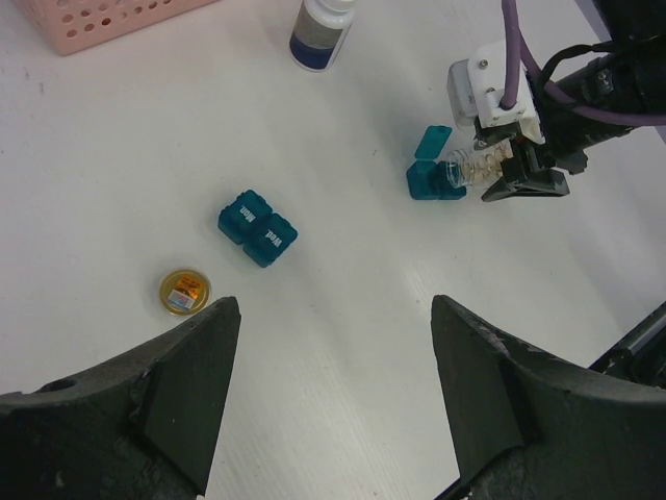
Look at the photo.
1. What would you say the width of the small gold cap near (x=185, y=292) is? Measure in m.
about 0.036 m
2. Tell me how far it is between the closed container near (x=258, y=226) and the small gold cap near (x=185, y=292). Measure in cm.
about 7.6 cm
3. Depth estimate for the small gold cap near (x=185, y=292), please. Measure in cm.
about 30.4 cm
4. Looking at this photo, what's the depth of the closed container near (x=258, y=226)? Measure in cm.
about 33.1 cm
